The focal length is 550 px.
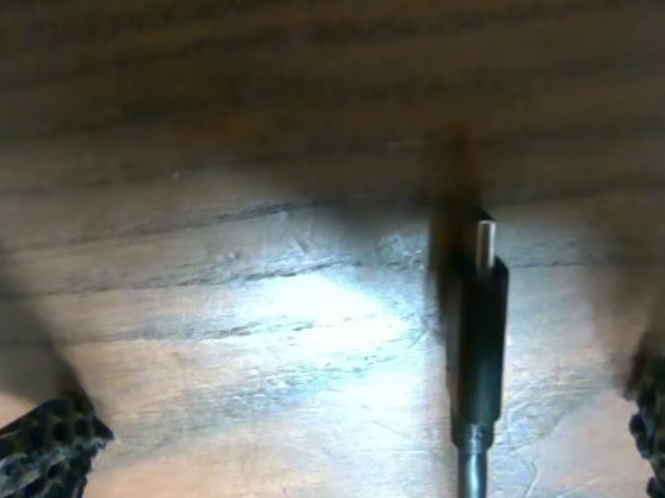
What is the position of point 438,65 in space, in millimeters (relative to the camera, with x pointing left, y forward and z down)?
(-13, 65, -22)

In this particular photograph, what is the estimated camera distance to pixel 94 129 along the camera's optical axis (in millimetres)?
69

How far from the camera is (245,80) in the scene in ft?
0.215

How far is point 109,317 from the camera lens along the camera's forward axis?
8.6cm

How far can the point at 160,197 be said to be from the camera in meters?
0.074

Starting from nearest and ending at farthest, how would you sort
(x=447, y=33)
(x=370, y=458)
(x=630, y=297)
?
1. (x=447, y=33)
2. (x=630, y=297)
3. (x=370, y=458)

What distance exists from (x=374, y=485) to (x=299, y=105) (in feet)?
0.264

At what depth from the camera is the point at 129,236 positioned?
0.078 meters

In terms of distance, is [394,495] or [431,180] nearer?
[431,180]

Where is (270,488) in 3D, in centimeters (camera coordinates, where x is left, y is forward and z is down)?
(1.2, 11.3, 4.8)

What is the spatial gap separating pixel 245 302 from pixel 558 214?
48 mm

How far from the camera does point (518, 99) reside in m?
0.067

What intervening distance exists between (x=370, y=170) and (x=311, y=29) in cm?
1.9

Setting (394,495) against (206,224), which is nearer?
(206,224)

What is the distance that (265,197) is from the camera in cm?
7.4

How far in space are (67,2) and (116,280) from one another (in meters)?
0.039

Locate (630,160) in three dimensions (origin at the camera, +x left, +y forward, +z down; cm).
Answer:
(-4.0, 7.2, -1.2)

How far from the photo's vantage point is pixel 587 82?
0.066 m

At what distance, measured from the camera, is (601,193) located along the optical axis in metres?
0.075

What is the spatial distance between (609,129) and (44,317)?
86 mm

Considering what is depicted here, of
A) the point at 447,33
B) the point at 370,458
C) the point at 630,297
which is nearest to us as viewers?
the point at 447,33

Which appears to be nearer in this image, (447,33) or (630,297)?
(447,33)

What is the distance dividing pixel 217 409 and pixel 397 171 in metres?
0.055
